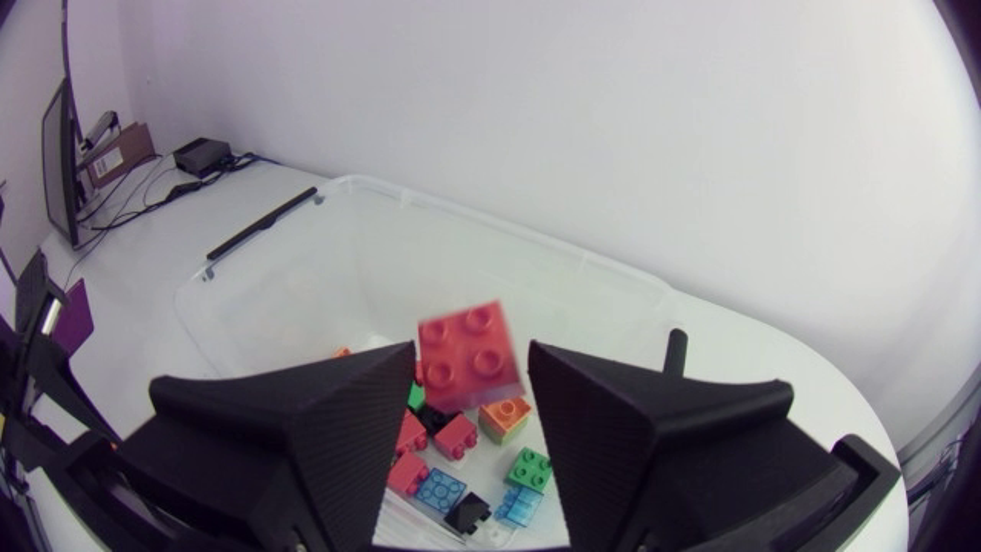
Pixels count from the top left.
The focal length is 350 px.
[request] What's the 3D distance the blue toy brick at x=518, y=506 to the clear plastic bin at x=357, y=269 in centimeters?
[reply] 25.0 cm
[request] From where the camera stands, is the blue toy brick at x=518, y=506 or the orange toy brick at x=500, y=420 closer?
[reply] the blue toy brick
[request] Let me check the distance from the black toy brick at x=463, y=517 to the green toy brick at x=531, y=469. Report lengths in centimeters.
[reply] 6.9 cm
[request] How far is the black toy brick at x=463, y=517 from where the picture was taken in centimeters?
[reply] 20.2 cm
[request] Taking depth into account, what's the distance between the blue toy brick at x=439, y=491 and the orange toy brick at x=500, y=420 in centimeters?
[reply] 7.7 cm
